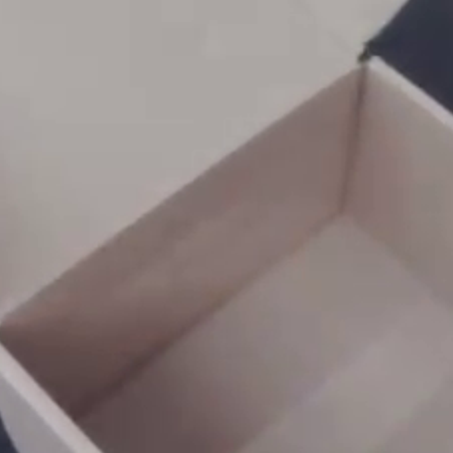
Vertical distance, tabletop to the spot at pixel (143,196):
94 millimetres
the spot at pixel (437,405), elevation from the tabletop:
0 millimetres
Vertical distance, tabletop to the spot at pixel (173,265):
53 millimetres
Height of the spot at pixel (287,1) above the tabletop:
102 millimetres
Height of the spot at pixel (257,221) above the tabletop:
42 millimetres
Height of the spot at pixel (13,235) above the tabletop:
100 millimetres
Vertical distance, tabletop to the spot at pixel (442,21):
0 millimetres
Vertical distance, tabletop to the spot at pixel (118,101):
105 millimetres
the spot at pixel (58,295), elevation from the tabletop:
84 millimetres
